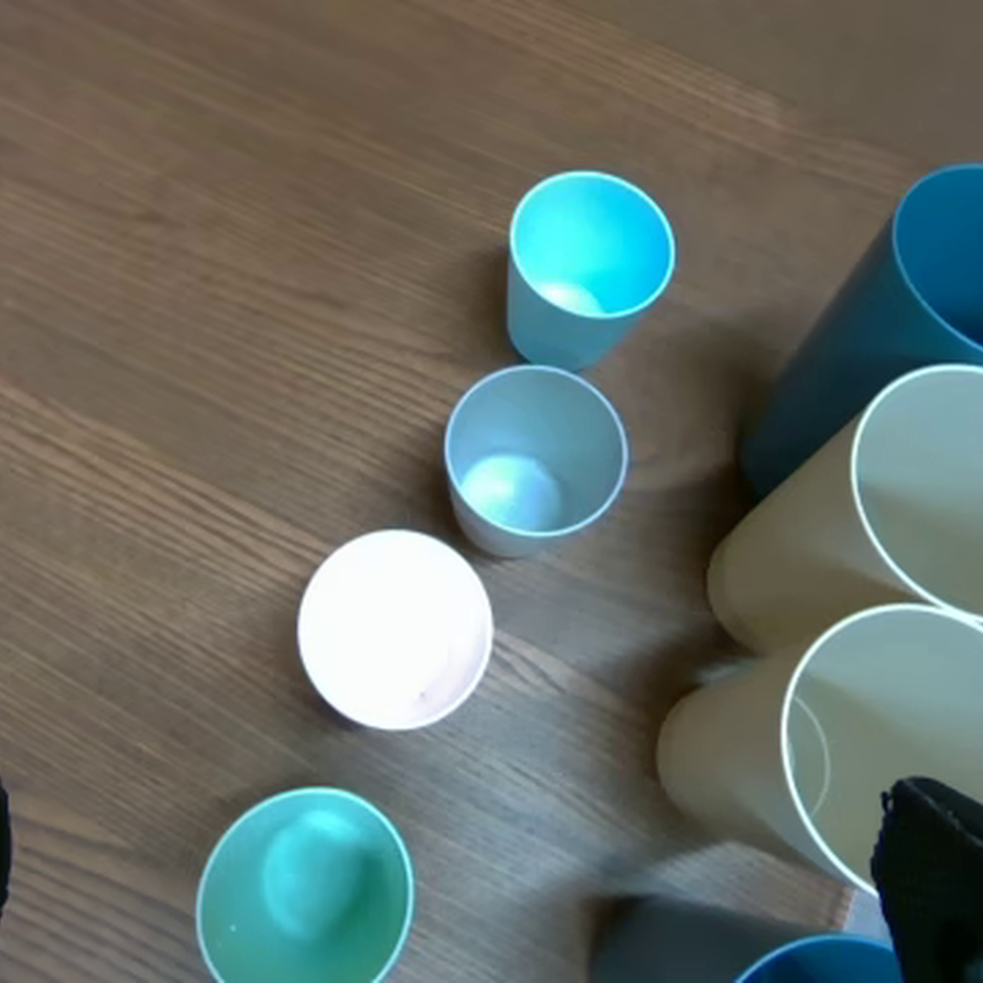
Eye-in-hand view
Centering the tool tip on the grey-blue cup at pixel 536,449 calls for a sideways translation of 0.041 metres right.
Measured from the camera, the grey-blue cup at pixel 536,449 is 0.438 metres away.
